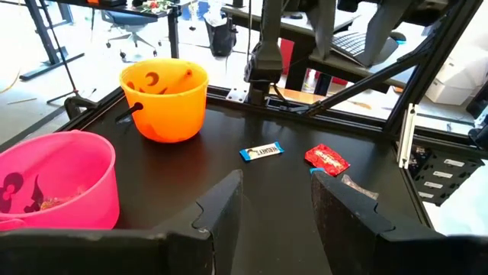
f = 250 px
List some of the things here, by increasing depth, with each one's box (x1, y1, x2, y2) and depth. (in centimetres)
- pink bucket: [0, 131, 120, 231]; 38.6 cm
- orange bucket: [120, 59, 208, 143]; 43.8 cm
- red candy wrapper: [305, 144, 350, 176]; 54.9 cm
- Hershey's candy bar: [239, 142, 284, 161]; 55.6 cm
- white storage box: [425, 47, 488, 105]; 254.2 cm
- office chair: [101, 11, 157, 59]; 271.4 cm

